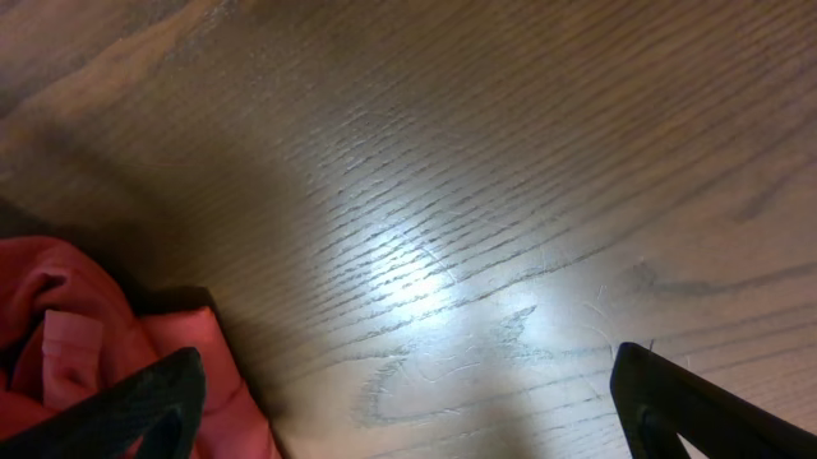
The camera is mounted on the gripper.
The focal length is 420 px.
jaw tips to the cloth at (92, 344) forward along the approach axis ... 77 mm
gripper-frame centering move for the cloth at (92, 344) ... 145 mm to the left; 57 mm down
